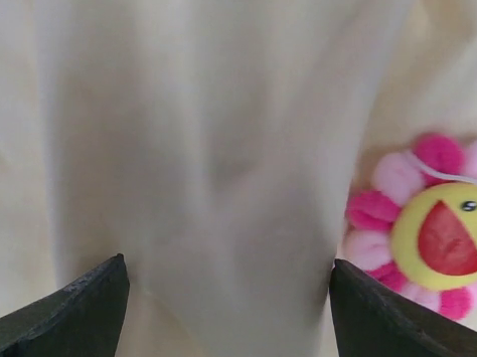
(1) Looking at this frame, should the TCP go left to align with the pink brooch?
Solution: no
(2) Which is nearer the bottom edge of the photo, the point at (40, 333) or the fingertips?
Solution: the point at (40, 333)
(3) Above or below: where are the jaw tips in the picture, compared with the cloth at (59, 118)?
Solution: below
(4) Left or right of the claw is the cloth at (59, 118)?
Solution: left
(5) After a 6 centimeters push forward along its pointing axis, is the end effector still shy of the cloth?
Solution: no
